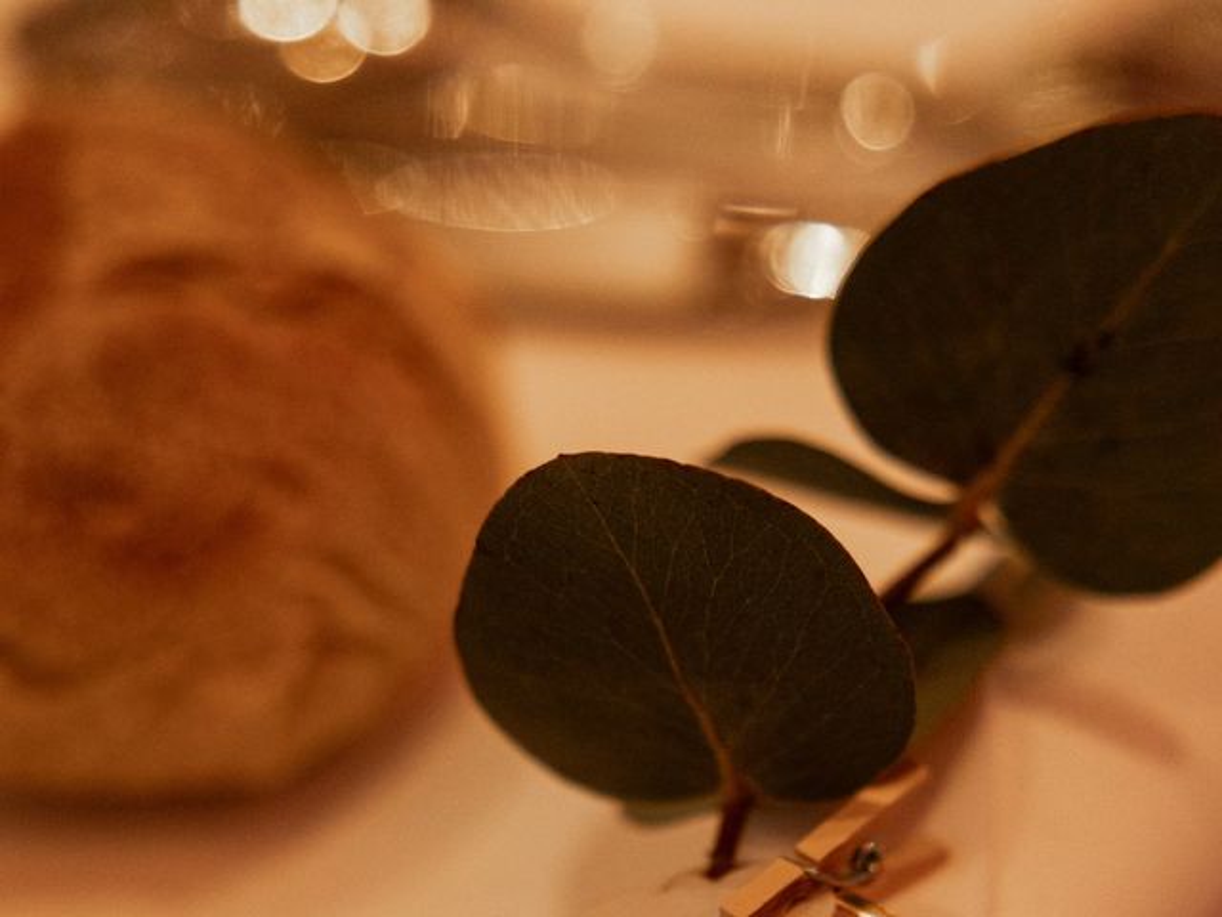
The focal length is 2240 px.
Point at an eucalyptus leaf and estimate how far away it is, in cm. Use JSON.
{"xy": [678, 637], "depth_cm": 19.8}
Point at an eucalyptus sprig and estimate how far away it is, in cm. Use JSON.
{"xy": [955, 390], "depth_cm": 22.2}
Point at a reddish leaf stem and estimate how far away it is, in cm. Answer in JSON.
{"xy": [730, 830], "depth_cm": 22.1}
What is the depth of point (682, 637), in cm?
19.8
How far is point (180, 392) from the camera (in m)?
0.26
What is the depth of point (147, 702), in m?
0.26
